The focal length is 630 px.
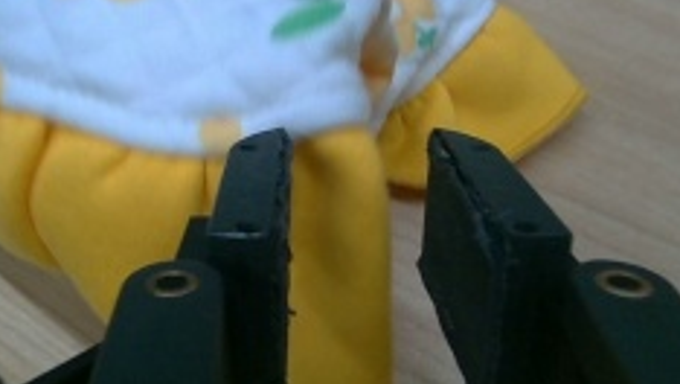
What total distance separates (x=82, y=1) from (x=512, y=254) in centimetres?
8.9

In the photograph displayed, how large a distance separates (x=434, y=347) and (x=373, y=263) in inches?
1.88

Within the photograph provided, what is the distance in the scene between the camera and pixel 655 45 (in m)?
0.179

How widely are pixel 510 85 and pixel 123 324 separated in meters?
0.119

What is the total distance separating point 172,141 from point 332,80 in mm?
29

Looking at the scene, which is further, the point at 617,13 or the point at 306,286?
the point at 617,13

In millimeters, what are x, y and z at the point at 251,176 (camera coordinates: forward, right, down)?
(84, -12, -2)

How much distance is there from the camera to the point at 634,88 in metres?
0.172

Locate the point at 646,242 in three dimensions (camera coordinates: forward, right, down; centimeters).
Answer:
(15.0, 7.0, 1.1)

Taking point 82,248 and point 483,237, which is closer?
point 483,237

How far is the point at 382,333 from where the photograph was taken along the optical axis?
0.101 meters

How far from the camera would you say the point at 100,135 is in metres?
0.107

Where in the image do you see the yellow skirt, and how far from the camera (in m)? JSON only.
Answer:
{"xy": [329, 231], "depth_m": 0.101}

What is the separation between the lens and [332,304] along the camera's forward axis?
10.0 cm

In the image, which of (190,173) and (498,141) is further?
(498,141)

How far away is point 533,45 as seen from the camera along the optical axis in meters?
0.160

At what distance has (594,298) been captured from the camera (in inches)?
2.70

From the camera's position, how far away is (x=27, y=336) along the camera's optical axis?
14.4cm
